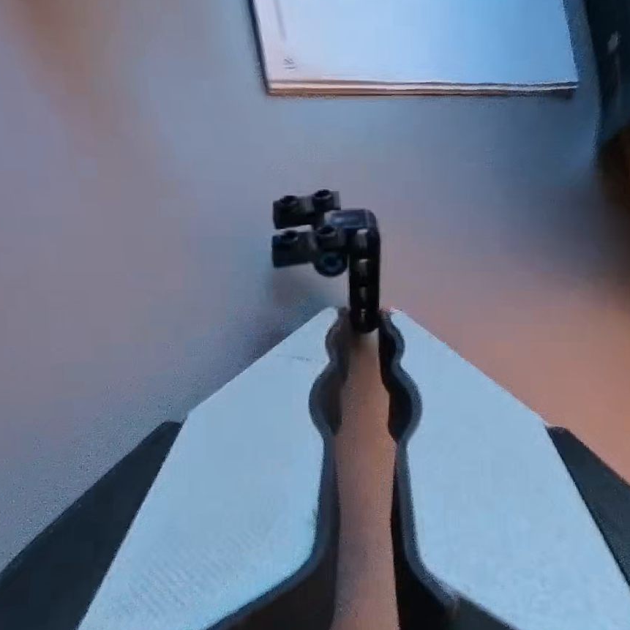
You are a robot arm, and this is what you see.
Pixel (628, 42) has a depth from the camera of 18.1 cm.
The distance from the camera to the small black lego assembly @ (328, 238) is 13.4 cm.
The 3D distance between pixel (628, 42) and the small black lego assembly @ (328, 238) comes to 12.4 cm.
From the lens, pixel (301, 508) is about 7.8 cm away.
